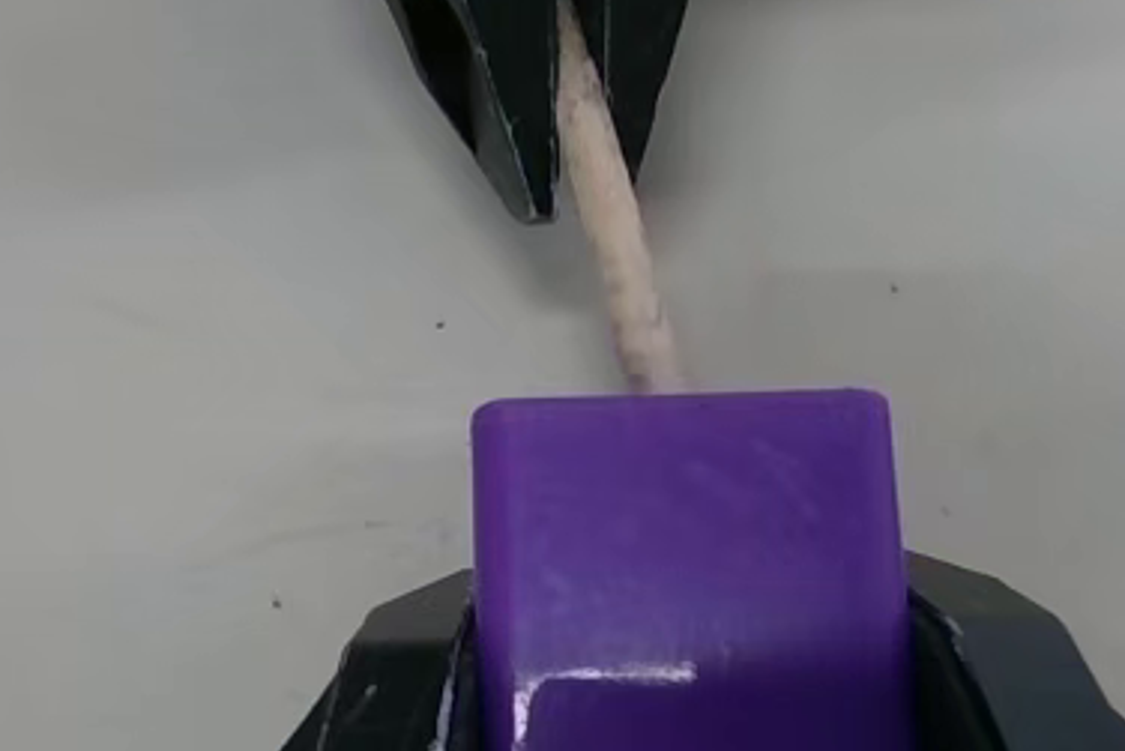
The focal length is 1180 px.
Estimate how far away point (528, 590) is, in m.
0.08
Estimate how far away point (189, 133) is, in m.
0.12
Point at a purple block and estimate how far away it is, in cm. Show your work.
Position in the image: (692, 590)
Opposite edges: (476, 617), (904, 604)
Apparent span = √((904 - 476)² + (617 - 604)²) = 428 px
Actual span ≈ 2.9 cm
Depth = focal length · actual span / apparent span = 1180 · 2.9 / 428 = 8.0 cm
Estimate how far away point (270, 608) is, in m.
0.10
